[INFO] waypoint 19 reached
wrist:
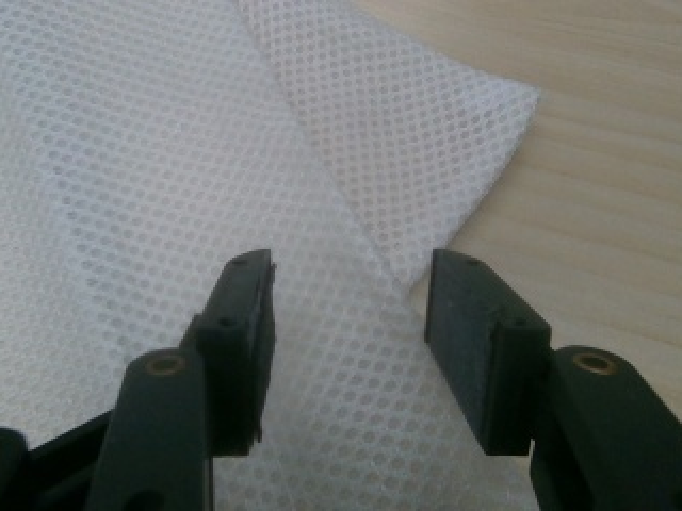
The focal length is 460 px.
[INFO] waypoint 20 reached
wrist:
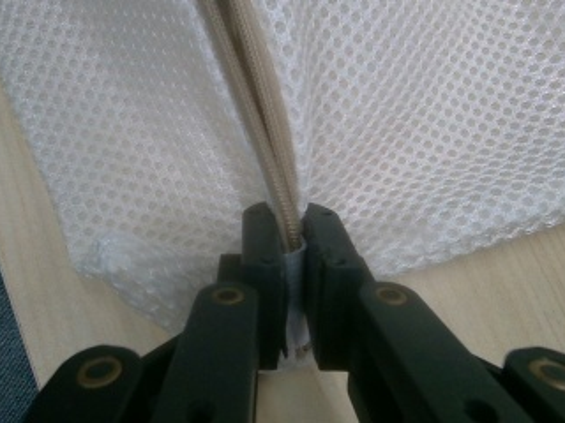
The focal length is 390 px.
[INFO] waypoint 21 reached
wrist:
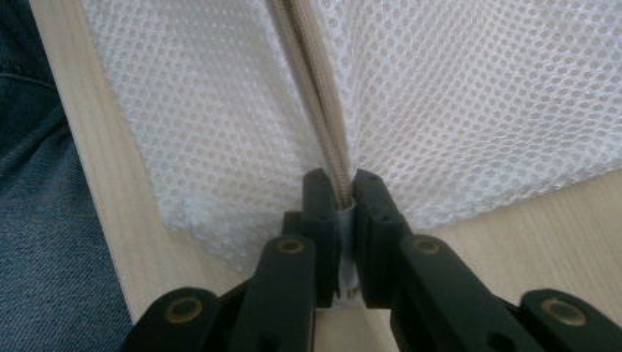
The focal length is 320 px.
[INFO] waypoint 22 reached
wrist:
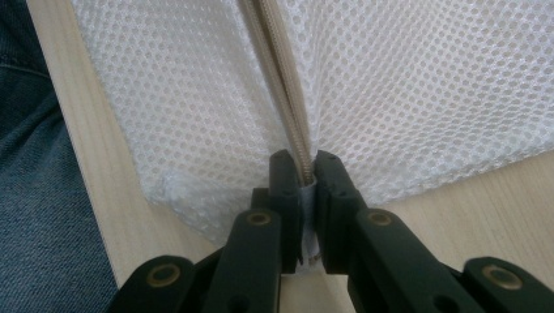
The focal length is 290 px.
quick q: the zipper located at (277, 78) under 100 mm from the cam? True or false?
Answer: true
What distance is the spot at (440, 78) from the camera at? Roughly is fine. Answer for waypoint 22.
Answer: 101 mm
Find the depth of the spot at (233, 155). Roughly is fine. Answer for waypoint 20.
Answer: 90 mm
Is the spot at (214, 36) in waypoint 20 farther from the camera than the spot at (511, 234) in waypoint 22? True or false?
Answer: false
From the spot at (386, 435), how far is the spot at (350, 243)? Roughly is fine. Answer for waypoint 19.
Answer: 52 mm
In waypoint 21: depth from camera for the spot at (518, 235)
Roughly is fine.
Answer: 115 mm
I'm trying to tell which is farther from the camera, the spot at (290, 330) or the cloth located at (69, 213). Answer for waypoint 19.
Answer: the cloth located at (69, 213)
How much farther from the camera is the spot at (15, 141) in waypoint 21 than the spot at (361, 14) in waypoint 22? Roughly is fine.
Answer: 56 mm
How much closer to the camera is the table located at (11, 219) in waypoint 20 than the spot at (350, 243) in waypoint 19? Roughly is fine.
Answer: 26 mm
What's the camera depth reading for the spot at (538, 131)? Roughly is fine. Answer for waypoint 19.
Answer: 162 mm
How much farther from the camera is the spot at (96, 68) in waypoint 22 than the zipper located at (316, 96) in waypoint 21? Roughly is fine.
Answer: 24 mm
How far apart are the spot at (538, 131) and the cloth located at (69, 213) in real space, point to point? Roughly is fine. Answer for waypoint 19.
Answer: 156 mm
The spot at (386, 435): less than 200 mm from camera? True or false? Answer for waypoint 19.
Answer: true
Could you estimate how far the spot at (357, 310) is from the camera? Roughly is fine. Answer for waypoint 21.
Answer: 109 mm
